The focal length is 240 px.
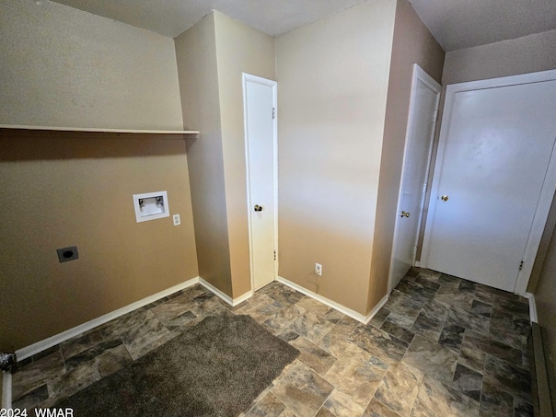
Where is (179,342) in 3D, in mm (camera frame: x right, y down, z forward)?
(-767, 1061, 1854)

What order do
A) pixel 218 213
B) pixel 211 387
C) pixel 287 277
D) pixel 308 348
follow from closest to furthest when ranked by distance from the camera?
pixel 211 387, pixel 308 348, pixel 218 213, pixel 287 277

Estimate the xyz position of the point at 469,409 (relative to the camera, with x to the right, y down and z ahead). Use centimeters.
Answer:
(112, 117, 131)

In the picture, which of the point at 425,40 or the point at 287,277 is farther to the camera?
the point at 287,277

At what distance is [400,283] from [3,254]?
3404 mm

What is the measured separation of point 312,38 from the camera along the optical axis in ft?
6.27

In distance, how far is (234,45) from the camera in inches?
74.7

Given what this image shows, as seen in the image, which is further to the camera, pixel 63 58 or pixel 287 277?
pixel 287 277

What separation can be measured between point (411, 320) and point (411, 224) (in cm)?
105

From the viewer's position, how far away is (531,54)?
6.62 feet

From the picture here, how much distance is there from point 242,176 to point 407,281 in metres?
2.19

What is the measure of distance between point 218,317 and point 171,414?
82 cm

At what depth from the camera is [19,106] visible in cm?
159

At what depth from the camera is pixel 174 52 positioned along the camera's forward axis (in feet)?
7.14

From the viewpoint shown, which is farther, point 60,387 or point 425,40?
point 425,40

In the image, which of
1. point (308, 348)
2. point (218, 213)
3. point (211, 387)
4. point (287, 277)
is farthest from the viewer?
point (287, 277)

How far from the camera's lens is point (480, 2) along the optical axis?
1575 millimetres

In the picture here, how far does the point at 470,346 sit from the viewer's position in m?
1.74

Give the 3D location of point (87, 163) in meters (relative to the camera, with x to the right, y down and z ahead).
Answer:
(-1.46, -0.34, 1.86)

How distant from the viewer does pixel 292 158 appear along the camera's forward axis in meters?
2.28

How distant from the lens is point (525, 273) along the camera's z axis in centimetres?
227

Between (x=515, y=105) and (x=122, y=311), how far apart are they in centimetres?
409

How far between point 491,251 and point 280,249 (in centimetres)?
225
